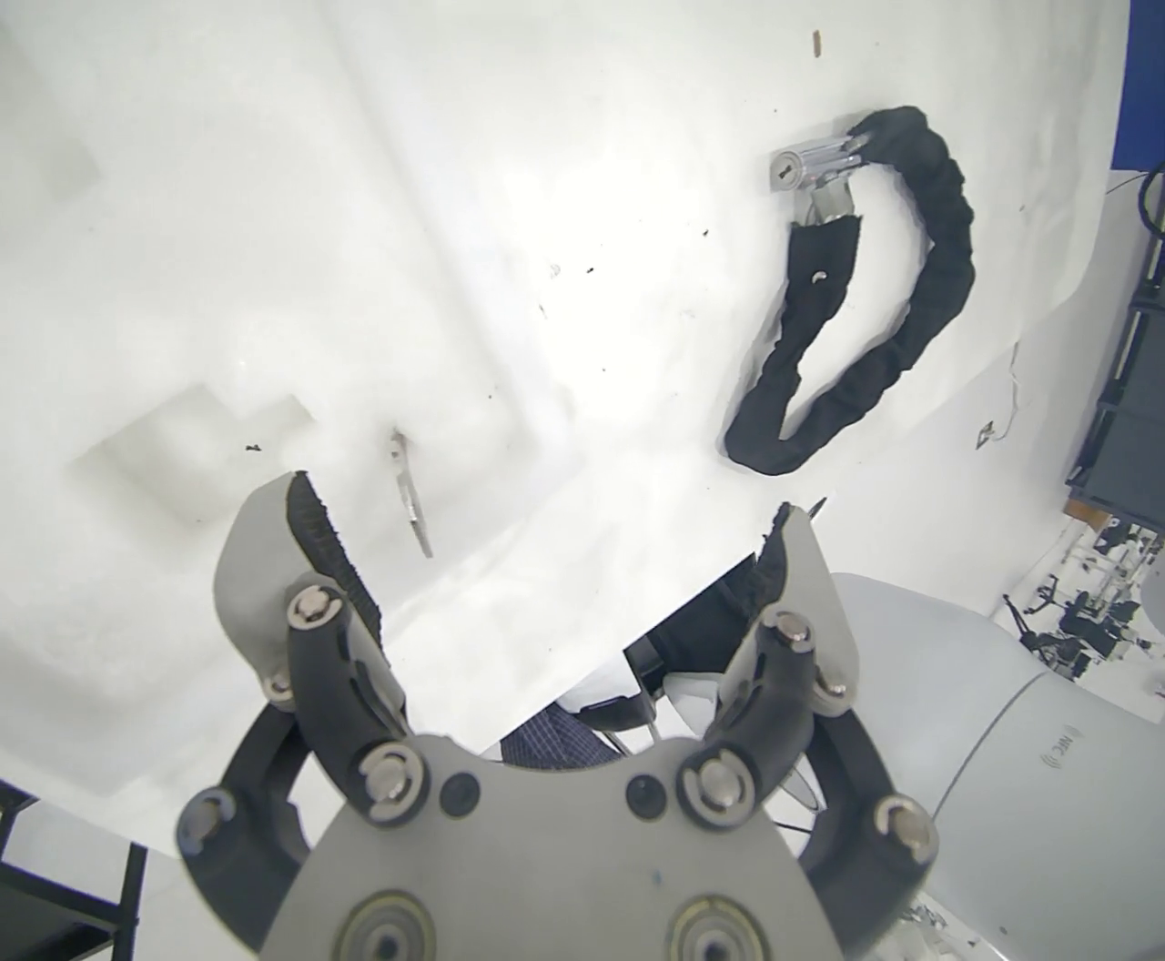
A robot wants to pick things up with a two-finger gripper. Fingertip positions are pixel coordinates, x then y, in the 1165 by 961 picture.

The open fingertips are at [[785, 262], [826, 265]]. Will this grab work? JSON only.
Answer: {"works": true}

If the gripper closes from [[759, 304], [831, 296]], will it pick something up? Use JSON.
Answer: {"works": true}

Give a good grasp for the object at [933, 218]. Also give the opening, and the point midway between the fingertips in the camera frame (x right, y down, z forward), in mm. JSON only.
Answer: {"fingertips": [[883, 211], [935, 123]], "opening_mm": 67, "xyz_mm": [210, -191, 238]}

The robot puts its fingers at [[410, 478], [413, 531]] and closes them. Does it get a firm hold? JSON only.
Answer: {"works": false, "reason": "slips"}

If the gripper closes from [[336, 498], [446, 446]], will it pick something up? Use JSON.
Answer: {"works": false, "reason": "slips"}

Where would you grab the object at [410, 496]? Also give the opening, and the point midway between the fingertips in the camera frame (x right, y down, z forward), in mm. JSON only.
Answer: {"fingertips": [[382, 519], [439, 492]], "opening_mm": 25, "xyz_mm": [-61, 7, 182]}

